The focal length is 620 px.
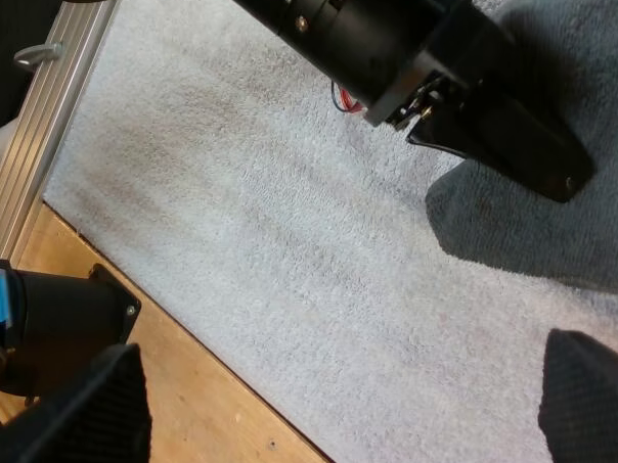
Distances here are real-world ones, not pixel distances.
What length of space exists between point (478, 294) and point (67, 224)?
0.422 meters

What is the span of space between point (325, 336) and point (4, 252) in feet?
1.362

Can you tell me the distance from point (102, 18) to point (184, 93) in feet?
0.524

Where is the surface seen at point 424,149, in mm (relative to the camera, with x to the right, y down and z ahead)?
(69, -49, 372)

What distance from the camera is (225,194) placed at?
47.2 centimetres

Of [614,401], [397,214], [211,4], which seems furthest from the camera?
[211,4]

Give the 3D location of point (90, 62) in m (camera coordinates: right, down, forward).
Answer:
(-0.216, -0.167, 0.622)

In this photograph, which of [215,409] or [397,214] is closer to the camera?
[397,214]

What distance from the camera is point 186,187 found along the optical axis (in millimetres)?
502

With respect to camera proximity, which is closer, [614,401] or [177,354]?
[614,401]

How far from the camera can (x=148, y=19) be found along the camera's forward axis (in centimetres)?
57.6

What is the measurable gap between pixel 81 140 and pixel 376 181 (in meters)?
0.350

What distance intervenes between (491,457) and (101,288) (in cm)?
33.4

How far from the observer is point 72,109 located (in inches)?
24.79

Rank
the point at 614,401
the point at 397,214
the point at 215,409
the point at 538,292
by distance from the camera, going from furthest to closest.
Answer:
the point at 215,409, the point at 397,214, the point at 538,292, the point at 614,401

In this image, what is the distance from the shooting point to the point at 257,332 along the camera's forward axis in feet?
1.402

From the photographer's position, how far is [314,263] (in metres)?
0.408

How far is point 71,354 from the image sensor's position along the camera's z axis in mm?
473

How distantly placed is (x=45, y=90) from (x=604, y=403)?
666mm

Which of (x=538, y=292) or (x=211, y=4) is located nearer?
(x=538, y=292)

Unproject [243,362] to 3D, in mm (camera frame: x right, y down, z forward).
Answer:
(-46, 91, 430)

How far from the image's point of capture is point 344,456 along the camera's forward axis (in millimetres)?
368

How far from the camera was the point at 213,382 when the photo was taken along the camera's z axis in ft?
1.450
